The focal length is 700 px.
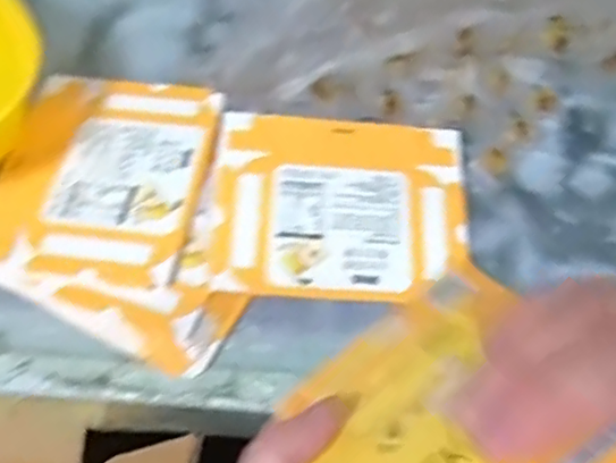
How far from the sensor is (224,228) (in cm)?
46.5

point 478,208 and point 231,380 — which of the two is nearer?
point 231,380

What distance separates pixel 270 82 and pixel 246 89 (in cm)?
2.2

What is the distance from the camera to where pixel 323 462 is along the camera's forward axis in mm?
236

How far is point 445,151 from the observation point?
503 millimetres

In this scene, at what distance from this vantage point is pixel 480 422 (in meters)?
0.168

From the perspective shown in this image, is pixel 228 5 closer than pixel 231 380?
No

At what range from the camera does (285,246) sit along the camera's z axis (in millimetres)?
461

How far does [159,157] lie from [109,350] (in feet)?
0.450

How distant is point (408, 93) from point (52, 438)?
1.195 ft

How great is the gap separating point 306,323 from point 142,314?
0.334ft

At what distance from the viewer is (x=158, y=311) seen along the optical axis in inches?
17.33

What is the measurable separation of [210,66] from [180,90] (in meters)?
0.029

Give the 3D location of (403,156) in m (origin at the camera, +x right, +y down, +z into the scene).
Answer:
(0.067, -0.053, 0.494)

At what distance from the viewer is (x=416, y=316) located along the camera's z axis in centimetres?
28.2

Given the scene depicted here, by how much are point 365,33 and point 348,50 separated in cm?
1.8

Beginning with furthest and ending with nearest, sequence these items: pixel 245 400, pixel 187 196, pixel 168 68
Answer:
1. pixel 168 68
2. pixel 187 196
3. pixel 245 400

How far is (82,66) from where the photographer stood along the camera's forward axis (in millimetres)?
588

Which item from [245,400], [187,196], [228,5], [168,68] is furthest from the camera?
[228,5]

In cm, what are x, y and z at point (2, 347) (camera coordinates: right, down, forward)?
(-19.1, 7.3, 44.8)

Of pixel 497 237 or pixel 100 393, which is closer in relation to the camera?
pixel 100 393

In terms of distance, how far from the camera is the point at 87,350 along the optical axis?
44.3cm

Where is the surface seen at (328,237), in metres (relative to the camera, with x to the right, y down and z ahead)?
(0.014, 0.004, 0.466)
